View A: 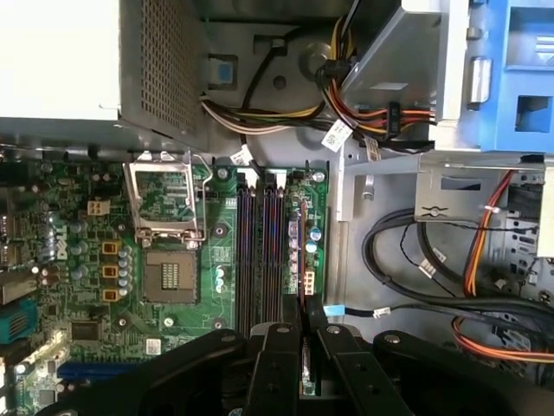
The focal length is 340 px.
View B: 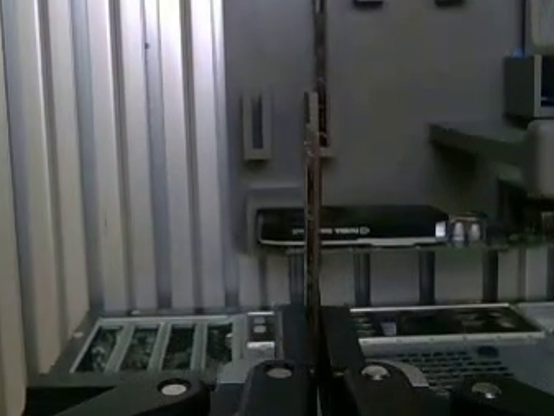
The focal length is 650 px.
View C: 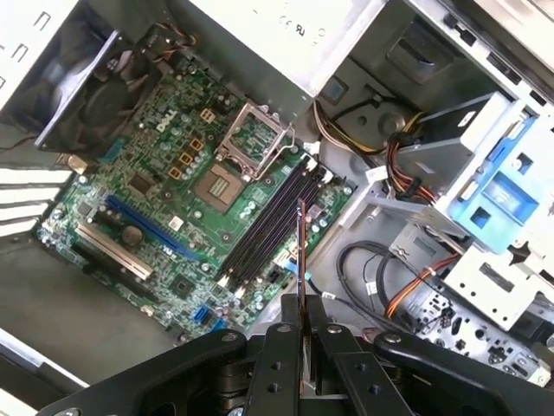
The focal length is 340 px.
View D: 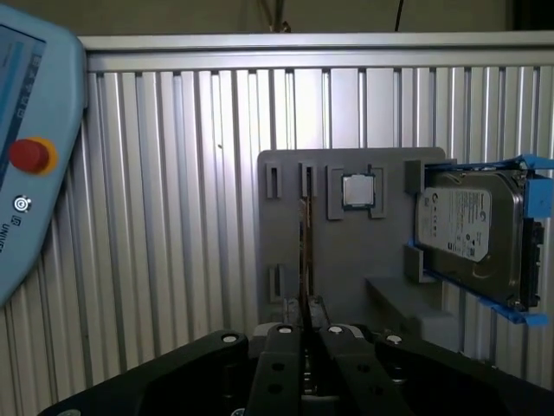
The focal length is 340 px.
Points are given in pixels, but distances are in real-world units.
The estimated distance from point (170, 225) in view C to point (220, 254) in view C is 0.06 metres.
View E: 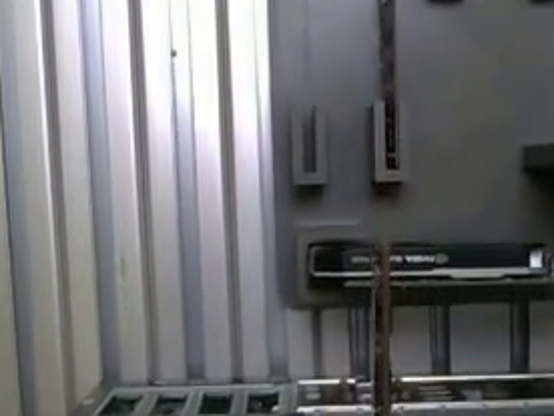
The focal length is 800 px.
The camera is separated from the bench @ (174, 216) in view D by 0.37 metres.
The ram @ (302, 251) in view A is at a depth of 0.25 metres.
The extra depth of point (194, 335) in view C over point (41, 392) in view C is 0.17 metres.
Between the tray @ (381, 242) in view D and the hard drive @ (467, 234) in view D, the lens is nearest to the hard drive.
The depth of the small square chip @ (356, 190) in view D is 0.36 metres.
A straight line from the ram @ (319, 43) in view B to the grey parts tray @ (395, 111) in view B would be 0.06 metres long.
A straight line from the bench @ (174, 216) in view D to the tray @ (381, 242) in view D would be 0.23 metres long.
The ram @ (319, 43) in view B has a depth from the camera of 0.36 metres.
